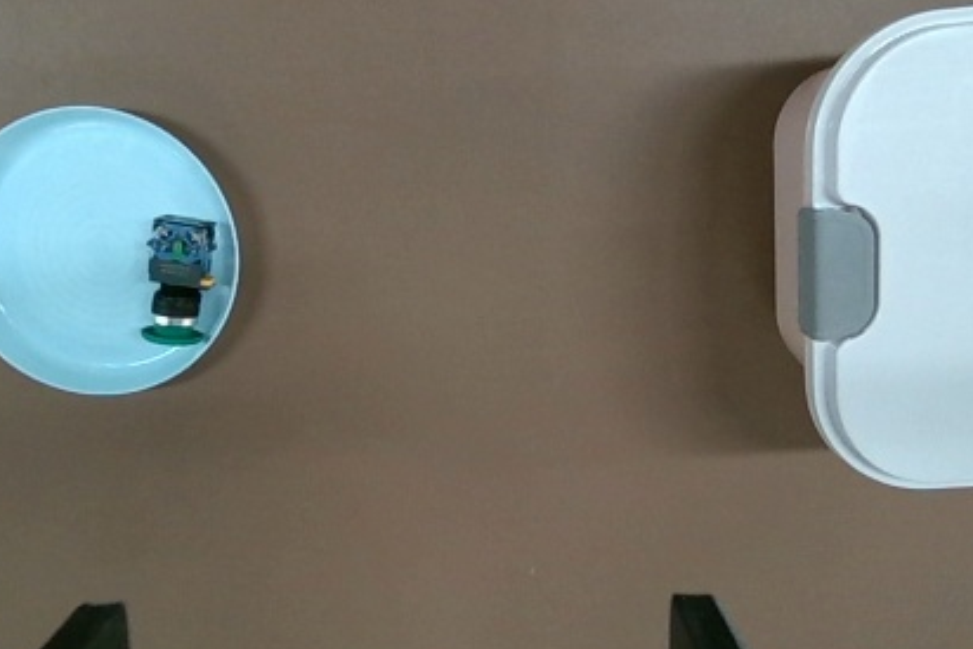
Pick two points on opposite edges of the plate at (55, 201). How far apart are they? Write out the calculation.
Physical size: about 18.4 cm
Opposite edges: (90, 107), (90, 392)
Apparent size = 392 - 107 = 285 px
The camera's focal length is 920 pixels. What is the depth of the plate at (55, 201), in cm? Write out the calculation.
Depth = focal length * physical size / apparent size = 920 * 18.4 / 285 = 59.4 cm
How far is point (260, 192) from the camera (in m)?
0.582
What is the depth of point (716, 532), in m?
0.629
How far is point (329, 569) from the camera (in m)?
0.634
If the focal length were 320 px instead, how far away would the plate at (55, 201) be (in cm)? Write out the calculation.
Depth = focal length * physical size / apparent size = 320 * 18.4 / 285 = 20.7 cm
